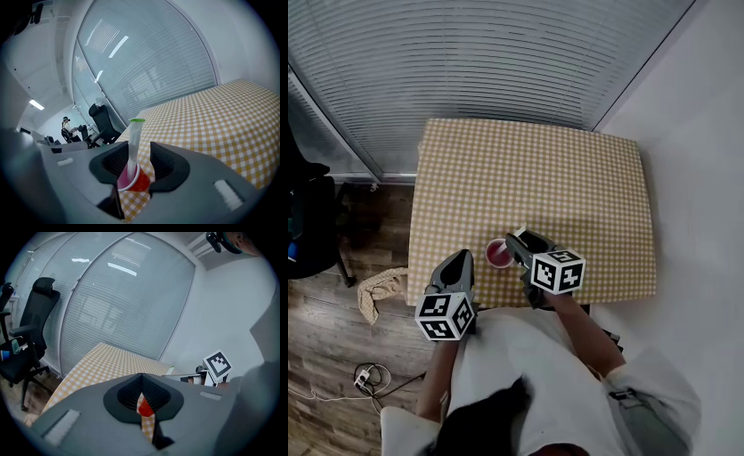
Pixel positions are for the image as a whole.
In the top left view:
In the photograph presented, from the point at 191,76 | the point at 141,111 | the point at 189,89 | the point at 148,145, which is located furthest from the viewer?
the point at 141,111

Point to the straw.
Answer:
(133, 142)

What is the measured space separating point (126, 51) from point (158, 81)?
0.361 m

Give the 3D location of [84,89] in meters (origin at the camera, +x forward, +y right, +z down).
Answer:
(1.160, -1.224, -0.460)

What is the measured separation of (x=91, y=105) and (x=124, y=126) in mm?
1054

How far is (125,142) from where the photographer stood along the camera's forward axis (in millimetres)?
96

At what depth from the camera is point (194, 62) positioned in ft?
0.885

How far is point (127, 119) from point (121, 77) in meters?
0.534

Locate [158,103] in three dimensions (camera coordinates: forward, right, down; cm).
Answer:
(54.0, 15.1, -5.5)

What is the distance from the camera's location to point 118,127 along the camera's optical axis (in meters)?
1.156

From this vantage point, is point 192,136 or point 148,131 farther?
point 148,131

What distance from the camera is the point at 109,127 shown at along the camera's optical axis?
981mm

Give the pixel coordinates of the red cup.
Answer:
(136,180)

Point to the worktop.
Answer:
[210, 114]

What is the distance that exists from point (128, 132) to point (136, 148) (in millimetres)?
281

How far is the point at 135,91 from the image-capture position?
588 millimetres

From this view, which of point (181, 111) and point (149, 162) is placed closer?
point (149, 162)

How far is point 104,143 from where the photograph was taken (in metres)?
0.938

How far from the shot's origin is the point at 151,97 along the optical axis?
1.777 ft

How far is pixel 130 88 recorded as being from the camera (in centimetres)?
59.8
